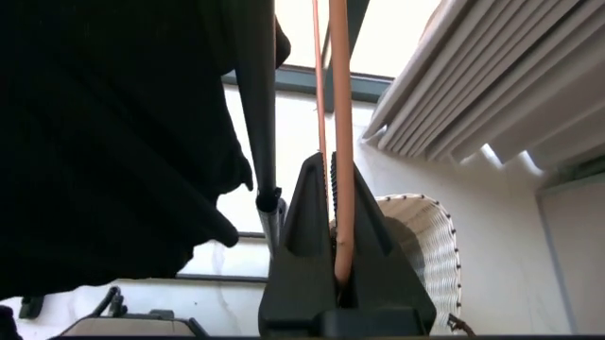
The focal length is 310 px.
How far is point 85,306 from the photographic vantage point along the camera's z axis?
857mm

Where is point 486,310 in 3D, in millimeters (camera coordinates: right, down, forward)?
(731, 550, 1184)

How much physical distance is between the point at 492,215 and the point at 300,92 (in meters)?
0.996

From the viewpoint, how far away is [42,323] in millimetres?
816

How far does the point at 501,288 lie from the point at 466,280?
145mm

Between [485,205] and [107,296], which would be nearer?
[107,296]

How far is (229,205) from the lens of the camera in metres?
1.155

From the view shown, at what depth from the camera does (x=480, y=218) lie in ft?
4.254

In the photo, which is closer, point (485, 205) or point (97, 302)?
point (97, 302)

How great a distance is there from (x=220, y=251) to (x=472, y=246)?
1.004 metres

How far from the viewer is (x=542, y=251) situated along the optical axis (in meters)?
1.270

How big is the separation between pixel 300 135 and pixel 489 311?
102.7 centimetres

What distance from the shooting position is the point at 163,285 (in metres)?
1.014

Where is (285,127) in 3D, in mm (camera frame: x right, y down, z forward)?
(-60, -184, 1330)

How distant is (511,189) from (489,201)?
0.434 feet

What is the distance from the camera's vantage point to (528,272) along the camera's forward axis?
1238 mm

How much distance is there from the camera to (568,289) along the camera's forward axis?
46.91 inches

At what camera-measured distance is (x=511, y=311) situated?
118.7cm

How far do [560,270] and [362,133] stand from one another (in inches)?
38.47

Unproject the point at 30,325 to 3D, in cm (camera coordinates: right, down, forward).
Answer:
(-71.4, 41.6, 81.3)
